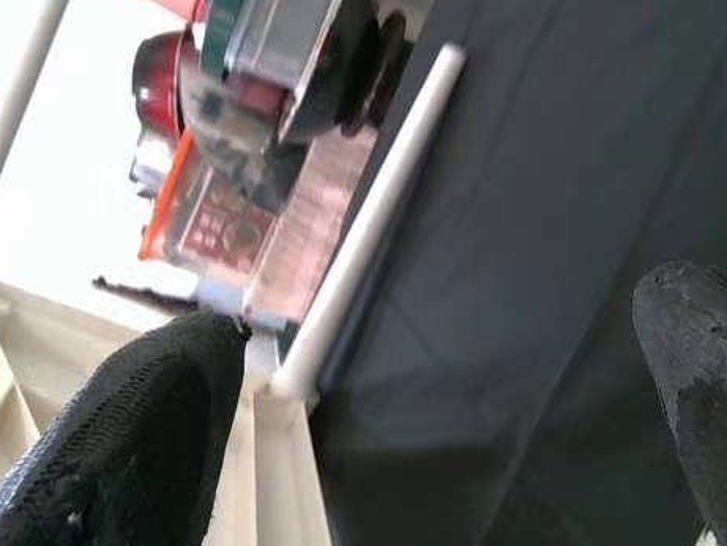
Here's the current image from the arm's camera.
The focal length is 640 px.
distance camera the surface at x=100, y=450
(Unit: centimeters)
6.6 cm

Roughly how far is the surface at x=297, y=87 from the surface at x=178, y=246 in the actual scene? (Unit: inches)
21.2 in

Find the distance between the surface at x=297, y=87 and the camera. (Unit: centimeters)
116.1 cm

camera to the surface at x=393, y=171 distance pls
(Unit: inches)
25.3 in

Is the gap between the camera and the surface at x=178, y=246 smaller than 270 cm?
Yes

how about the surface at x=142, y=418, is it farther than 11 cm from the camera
No

